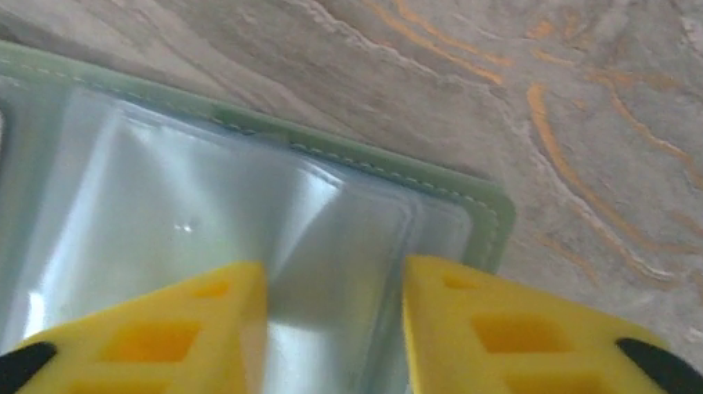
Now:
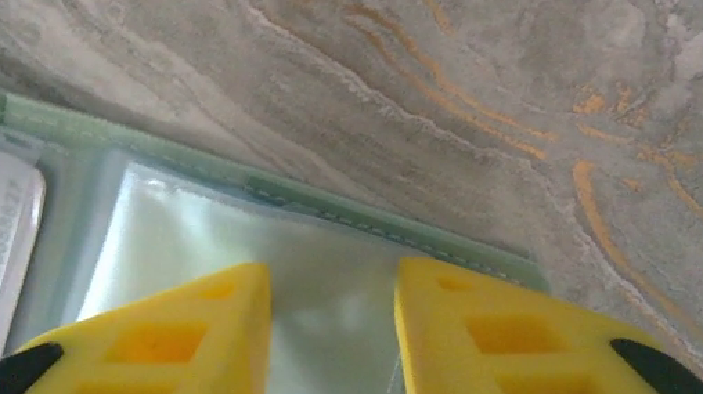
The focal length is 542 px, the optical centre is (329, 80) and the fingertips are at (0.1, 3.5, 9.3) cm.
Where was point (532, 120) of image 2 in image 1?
[488, 47]
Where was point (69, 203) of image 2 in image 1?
[30, 142]
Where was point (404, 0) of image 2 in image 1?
out of view
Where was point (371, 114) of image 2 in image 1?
[337, 44]
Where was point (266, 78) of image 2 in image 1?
[232, 11]
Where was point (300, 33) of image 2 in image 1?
out of view
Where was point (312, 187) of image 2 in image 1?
[282, 120]
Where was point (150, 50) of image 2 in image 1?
out of view
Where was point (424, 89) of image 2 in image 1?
[387, 18]
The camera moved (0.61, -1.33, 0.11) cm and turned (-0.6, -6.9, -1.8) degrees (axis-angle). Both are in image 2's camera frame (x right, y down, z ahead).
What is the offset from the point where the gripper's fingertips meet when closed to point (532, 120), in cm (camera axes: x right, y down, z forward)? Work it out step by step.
In image 1: (488, 47)
Lens distortion: small
Without the rotation = (488, 47) rotated by (0.6, 6.9, 1.8) degrees = (563, 46)
Shift in y = 46 − 120 = -74 px
Pixels from centre = 46 − 80 = -34 px
Depth = (focal length × move down − pixels from centre × move ahead) ÷ shift = (542 × (-1.33) − (-34) × 0.11) ÷ (-74) = (-720.86 − (-3.74)) ÷ (-74) = -717.12 ÷ (-74) = 9.7 cm
Right of the camera = (x − centre x) × depth ÷ focal length = (532 − 329) × 9.7 ÷ 542 = 3.6 cm
Down from the camera = (y − centre y) × depth ÷ focal length = (120 − 80) × 9.7 ÷ 542 = 0.7 cm
From the fingertips = (right, down, depth) − fingertips = (3.6, 0.7, 9.7) − (0.1, 3.5, 9.3) = (3.5, -2.8, 0.4) cm
Would closing now pinch that exact spot? no
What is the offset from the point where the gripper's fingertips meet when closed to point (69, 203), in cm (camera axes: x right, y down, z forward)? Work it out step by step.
In image 1: (30, 142)
Lens distortion: small
Without the rotation = (30, 142) rotated by (0.6, 6.9, 1.8) degrees = (109, 125)
Shift in y = 125 − 203 = -78 px
Pixels from centre = 125 − 80 = 45 px
Depth = (focal length × move down − pixels from centre × move ahead) ÷ shift = (542 × (-1.33) − 45 × 0.11) ÷ (-78) = (-720.86 − 4.95) ÷ (-78) = -725.81 ÷ (-78) = 9.3 cm
Right of the camera = (x − centre x) × depth ÷ focal length = (69 − 329) × 9.3 ÷ 542 = -4.5 cm
Down from the camera = (y − centre y) × depth ÷ focal length = (203 − 80) × 9.3 ÷ 542 = 2.1 cm
From the fingertips = (right, down, depth) − fingertips = (-4.5, 2.1, 9.3) − (0.1, 3.5, 9.3) = (-4.6, -1.4, 0.0) cm
Would closing now pinch that exact spot? maybe
